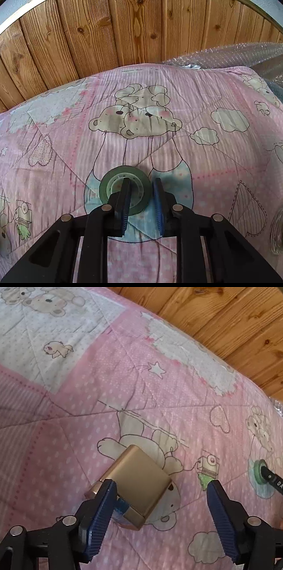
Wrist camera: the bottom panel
Is the quilt seen at (89, 402) set back farther from the camera than the gold box seen at (136, 484)? (Y/N)
Answer:
Y.
Is the spot at pixel (172, 530) set back farther from the camera than the spot at pixel (104, 310)? (Y/N)
Answer:
N.
Is the spot at pixel (6, 365) set back farther from the camera than the spot at pixel (173, 301)? (Y/N)
Answer:
N.
Is the spot at pixel (226, 559) set back farther from the camera than the spot at pixel (167, 302)? (Y/N)
Answer:
N.
How far is the spot at pixel (174, 519) from me, looking through this camera? A rough figure will do.
Answer:
From the lens, the spot at pixel (174, 519) is about 7 inches away.
how far away is the gold box seen at (136, 484) from the quilt seen at (89, 402)
A rough figure will do.
Answer:
Measured point to point, the quilt seen at (89, 402) and the gold box seen at (136, 484) are 4 inches apart.
